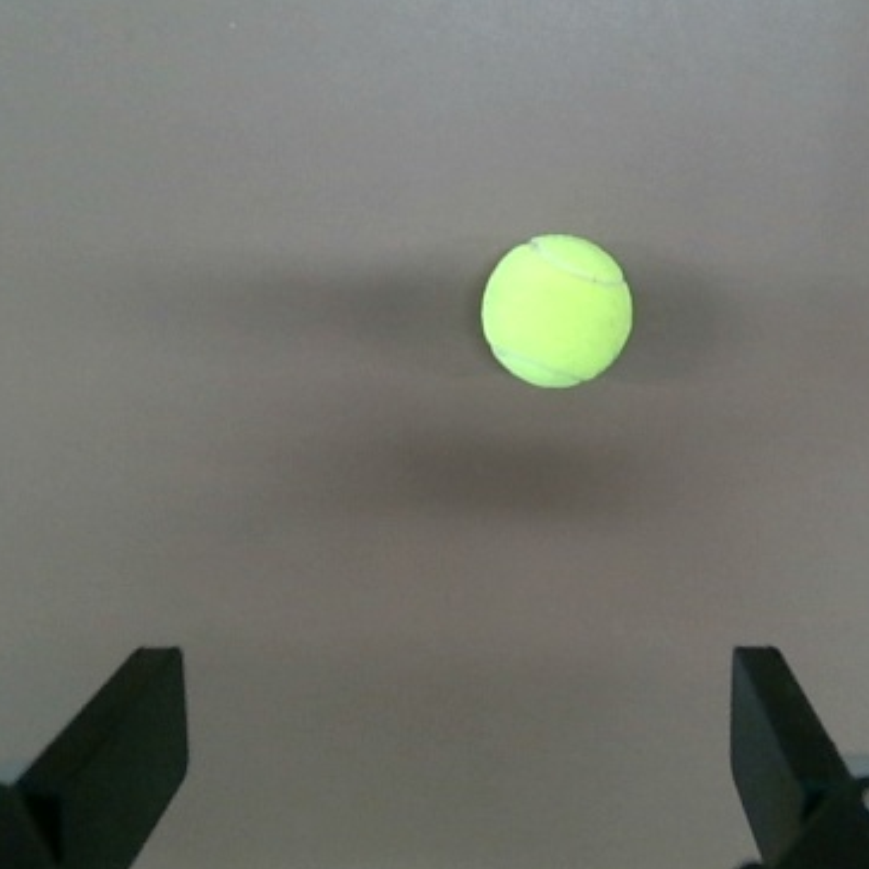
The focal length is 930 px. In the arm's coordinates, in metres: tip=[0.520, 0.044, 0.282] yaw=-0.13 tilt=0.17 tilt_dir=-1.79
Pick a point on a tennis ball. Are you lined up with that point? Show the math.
Tennis ball: pixel (556, 312)
Spot straight below the gripper: (502, 314)
Offset right in the image ≈ 0.023 m
Offset up in the image ≈ 0.002 m
Image right, in the arm's axes = (cos(yaw), sin(yaw)) = (cos(-0.13), sin(-0.13)) = (0.992, -0.130)
Image up, in the arm's axes = (-sin(yaw), cos(yaw)) = (0.130, 0.992)
Move = offset right * image right + offset up * image up = 0.023 * (0.992, -0.130) + 0.002 * (0.130, 0.992) = (0.023, -0.001) m
Goal = tip + move = (0.520, 0.044) + (0.023, -0.001) = (0.543, 0.043) m
Length of the move = sqrt(0.023^2 + (-0.001)^2) = 0.023 m
Lined up (within 0.02 m)? 0.023 >= 0.02, so no
